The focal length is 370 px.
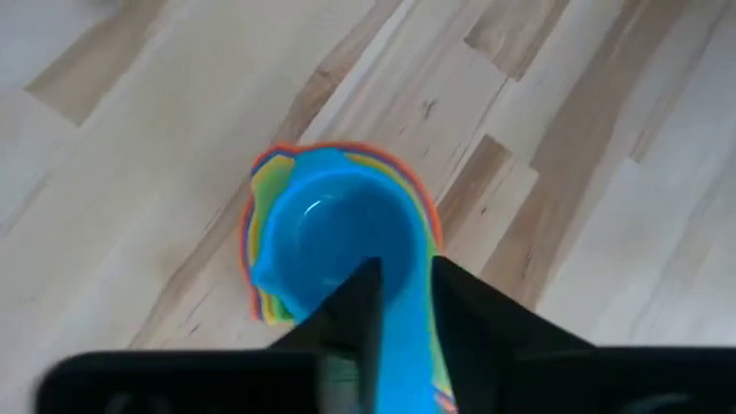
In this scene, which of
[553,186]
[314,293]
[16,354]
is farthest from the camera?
[553,186]

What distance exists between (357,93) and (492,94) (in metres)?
0.085

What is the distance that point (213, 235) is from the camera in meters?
0.198

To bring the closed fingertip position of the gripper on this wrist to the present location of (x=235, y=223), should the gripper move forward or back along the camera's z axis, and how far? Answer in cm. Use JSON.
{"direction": "forward", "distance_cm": 9.1}

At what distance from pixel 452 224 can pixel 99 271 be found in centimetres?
19.0

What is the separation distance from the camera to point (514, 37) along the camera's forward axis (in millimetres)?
235

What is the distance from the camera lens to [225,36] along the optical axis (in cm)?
20.5

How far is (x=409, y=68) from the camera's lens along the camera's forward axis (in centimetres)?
22.2

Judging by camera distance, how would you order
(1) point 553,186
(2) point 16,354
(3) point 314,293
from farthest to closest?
(1) point 553,186
(2) point 16,354
(3) point 314,293

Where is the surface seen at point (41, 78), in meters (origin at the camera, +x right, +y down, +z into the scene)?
(-0.170, -0.066, 0.188)

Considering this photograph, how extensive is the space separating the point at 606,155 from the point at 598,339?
0.387 ft

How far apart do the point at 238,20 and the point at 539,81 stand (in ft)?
0.608

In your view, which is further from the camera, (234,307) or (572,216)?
(572,216)

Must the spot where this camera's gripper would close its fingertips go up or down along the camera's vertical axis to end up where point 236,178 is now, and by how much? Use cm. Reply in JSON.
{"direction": "up", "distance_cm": 3.5}

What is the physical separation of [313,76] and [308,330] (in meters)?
0.178

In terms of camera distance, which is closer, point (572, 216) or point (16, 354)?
point (16, 354)

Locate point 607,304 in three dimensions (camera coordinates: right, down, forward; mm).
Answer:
(148, 61, 236)

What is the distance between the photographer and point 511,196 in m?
0.229

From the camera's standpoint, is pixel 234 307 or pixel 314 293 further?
pixel 234 307

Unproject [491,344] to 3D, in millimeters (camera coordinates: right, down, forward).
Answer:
(20, 23, 63)

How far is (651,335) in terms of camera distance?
24.0 centimetres

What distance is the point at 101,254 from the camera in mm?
188

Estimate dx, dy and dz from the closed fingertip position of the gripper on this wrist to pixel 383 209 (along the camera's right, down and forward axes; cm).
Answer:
(-0.7, -1.8, 3.7)

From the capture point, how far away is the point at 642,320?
240mm

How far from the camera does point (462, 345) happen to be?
0.077 meters

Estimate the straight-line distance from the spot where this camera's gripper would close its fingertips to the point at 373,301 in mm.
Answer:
35

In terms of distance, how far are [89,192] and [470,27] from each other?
235 mm
